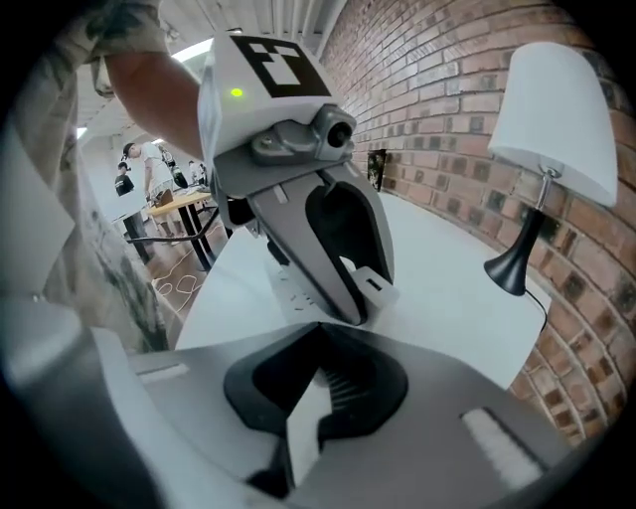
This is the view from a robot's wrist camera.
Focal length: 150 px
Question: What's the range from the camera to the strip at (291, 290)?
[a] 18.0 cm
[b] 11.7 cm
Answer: a

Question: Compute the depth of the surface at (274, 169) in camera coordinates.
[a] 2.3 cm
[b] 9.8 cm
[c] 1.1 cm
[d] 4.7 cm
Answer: b

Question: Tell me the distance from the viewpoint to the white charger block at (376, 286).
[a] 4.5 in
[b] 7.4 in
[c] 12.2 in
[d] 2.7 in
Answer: a

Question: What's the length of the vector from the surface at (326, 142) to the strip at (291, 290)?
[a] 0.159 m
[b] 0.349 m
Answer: a

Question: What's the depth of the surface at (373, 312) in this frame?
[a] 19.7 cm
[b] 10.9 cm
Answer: b

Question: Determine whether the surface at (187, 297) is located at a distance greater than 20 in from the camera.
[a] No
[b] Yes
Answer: b

